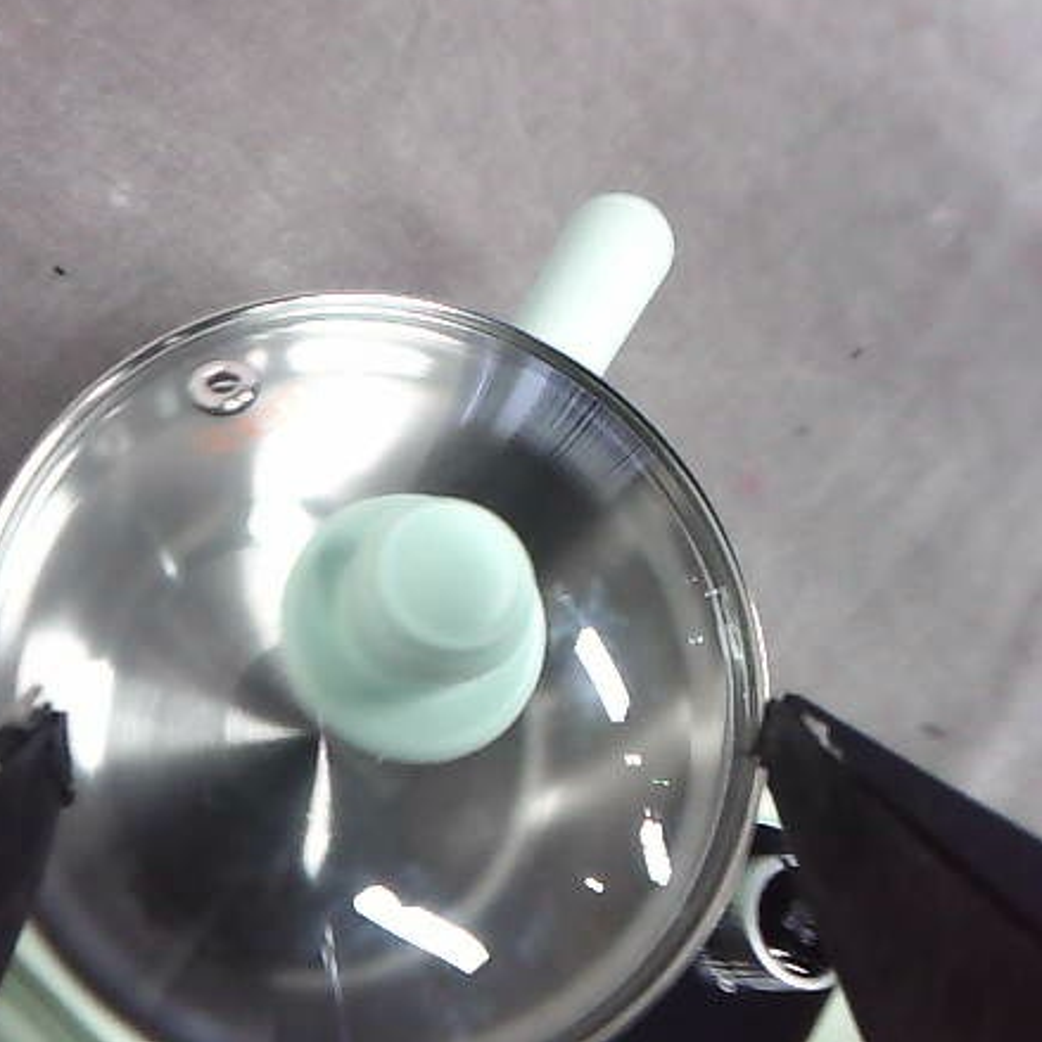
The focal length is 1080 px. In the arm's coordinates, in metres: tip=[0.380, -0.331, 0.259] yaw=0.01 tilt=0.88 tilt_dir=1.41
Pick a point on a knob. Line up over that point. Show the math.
Knob: pixel (414, 625)
Where the gripper would land: (329, 870)
Gap right in the picture: about 0.006 m
Gap up in the picture: about 0.028 m
Picture right, in the arm's axes = (cos(yaw), sin(yaw)) = (cos(0.01), sin(0.01)) = (1.000, 0.010)
Picture up, in the arm's axes = (-sin(yaw), cos(yaw)) = (-0.010, 1.000)
Move = gap right * picture right + gap up * picture up = 0.006 * (1.000, 0.010) + 0.028 * (-0.010, 1.000) = (0.006, 0.028) m
Goal = tip + move = (0.380, -0.331) + (0.006, 0.028) = (0.386, -0.303) m
Distance to move = sqrt(0.006^2 + 0.028^2) = 0.029 m
Lined up before the move (within 0.02 m)? 0.029 >= 0.02, so no
